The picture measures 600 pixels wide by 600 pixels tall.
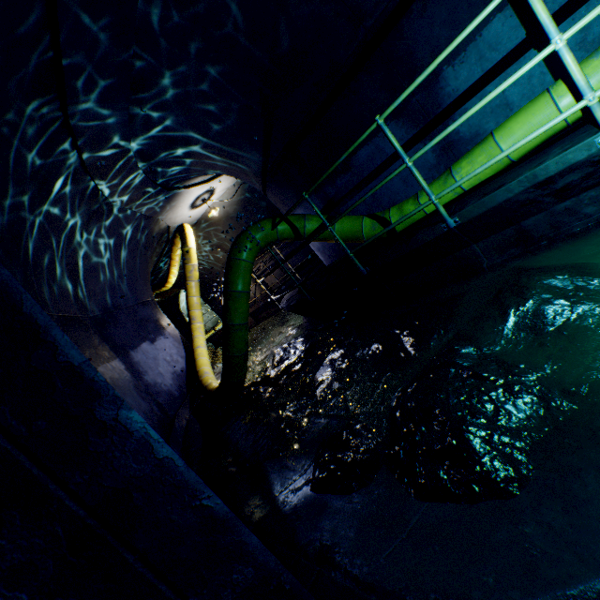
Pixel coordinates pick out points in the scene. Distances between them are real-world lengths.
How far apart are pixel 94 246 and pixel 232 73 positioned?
4.35 meters

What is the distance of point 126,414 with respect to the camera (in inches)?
32.6

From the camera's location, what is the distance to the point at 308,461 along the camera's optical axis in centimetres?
274

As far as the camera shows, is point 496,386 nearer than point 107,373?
Yes

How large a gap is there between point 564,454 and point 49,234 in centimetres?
632

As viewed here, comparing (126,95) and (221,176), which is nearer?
(126,95)

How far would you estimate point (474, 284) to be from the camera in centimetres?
344

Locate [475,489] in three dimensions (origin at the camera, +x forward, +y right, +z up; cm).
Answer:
(153, 90, -97)

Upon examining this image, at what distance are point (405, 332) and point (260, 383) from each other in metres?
3.05

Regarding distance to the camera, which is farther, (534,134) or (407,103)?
(407,103)

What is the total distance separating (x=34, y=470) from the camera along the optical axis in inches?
27.3

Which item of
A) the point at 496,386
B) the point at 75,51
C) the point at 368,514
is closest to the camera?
the point at 368,514

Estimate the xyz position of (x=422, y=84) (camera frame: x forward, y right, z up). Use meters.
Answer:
(3.73, 1.52, 2.67)

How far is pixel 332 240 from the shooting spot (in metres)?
4.76

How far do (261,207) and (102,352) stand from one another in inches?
315

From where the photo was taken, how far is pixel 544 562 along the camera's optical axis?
1099mm

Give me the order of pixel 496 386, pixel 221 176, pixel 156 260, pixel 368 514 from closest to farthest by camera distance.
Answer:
pixel 368 514 → pixel 496 386 → pixel 221 176 → pixel 156 260

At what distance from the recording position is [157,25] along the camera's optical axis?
139 inches

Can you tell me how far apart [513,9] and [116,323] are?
25.6ft

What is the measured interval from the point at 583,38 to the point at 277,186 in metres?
4.34

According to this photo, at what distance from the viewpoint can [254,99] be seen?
4.62m

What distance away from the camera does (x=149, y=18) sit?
3.42 metres

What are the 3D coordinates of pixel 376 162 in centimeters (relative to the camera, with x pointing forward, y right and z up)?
(455, 116, 208)
